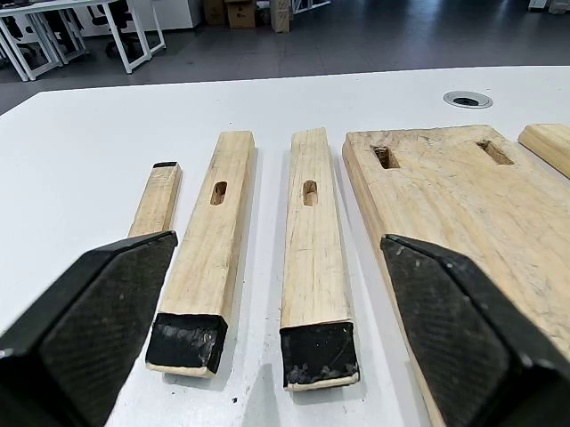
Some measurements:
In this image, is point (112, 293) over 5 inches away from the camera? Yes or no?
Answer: No
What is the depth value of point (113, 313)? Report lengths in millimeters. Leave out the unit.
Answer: 63
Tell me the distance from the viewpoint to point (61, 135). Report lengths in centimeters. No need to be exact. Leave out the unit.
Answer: 36
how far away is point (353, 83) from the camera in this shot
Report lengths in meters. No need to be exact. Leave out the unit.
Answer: 0.42
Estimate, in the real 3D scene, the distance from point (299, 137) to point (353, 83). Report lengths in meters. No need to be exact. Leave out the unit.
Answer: 0.22
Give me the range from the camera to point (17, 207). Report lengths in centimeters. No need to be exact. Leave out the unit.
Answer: 26
